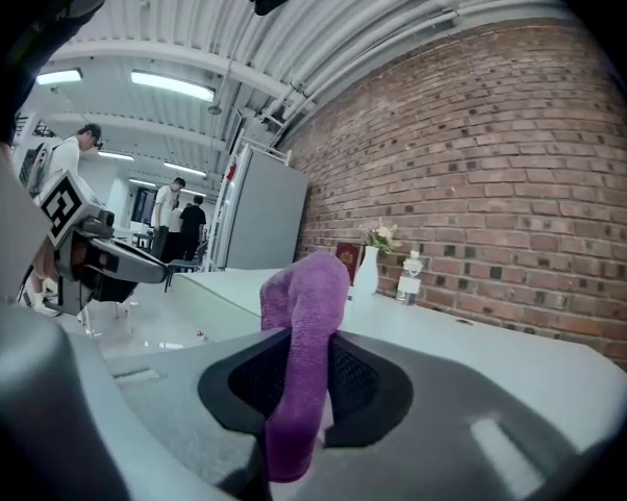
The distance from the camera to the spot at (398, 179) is 0.700 m.
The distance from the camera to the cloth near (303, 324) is 0.090 m.
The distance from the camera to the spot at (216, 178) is 3.609 m.
